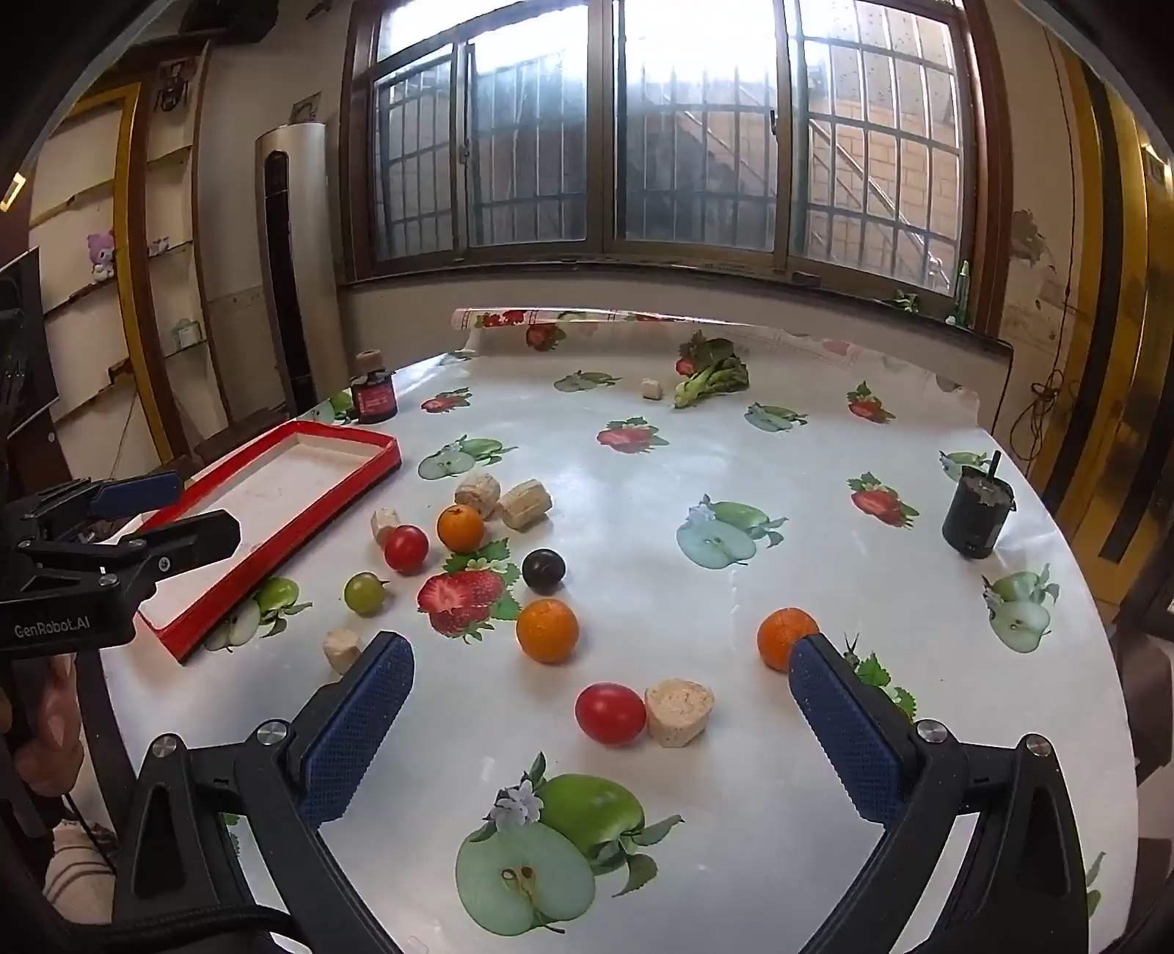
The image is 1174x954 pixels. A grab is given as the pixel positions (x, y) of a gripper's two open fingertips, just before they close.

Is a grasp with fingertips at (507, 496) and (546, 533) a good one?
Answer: No

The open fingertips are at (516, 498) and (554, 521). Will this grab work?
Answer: Yes

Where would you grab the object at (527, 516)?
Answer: [[492, 531], [555, 498]]

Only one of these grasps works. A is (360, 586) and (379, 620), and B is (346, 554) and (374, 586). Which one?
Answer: A

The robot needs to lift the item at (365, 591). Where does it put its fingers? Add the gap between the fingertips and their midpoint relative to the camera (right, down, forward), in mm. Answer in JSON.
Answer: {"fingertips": [[322, 614], [412, 580]], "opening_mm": 69, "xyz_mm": [-154, 61, 267]}

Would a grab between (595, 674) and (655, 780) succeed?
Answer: Yes

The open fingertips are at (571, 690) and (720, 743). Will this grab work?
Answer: Yes

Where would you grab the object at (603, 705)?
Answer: [[641, 687], [645, 768]]

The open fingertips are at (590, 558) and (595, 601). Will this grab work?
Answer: No

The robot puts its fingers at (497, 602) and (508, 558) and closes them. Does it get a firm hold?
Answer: No

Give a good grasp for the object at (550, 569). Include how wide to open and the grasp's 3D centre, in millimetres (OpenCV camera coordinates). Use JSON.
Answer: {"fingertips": [[517, 595], [570, 563]], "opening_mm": 44, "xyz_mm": [-35, 47, 287]}

